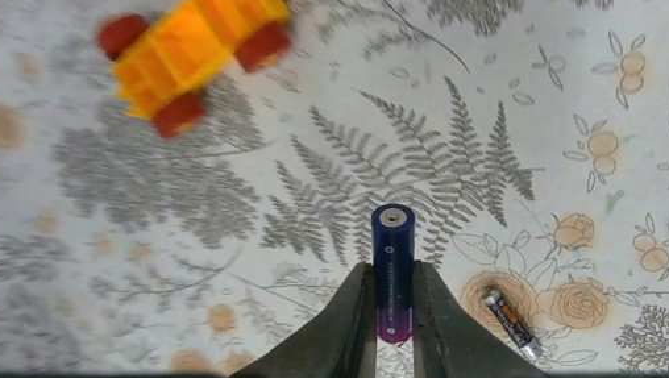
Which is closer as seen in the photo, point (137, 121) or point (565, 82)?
point (565, 82)

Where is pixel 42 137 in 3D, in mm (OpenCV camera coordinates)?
(-181, -32, 378)

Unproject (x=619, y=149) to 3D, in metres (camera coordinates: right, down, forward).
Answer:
(0.128, -0.018, 0.244)

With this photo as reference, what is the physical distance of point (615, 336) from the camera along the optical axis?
269 mm

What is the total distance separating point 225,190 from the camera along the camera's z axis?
0.335 m

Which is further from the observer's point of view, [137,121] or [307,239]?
[137,121]

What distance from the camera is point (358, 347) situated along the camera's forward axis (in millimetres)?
92

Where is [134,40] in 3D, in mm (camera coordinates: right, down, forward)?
(-100, -75, 301)

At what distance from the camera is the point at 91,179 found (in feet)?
1.222

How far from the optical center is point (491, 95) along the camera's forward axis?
0.260 m

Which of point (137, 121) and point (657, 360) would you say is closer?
point (657, 360)

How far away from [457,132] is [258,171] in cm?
11.4

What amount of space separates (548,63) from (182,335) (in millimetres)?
282

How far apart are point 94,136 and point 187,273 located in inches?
3.92

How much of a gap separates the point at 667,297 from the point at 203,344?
27.7cm

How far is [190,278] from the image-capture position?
0.366 metres

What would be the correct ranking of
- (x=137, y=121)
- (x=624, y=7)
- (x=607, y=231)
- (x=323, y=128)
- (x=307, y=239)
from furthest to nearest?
(x=137, y=121), (x=307, y=239), (x=323, y=128), (x=607, y=231), (x=624, y=7)

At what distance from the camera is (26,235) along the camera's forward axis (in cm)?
41.2

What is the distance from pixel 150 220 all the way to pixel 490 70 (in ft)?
0.737

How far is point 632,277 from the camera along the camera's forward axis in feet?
0.845

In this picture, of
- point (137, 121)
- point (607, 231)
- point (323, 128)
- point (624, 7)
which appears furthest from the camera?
point (137, 121)

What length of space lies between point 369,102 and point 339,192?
52 mm

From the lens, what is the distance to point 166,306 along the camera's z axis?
1.252ft
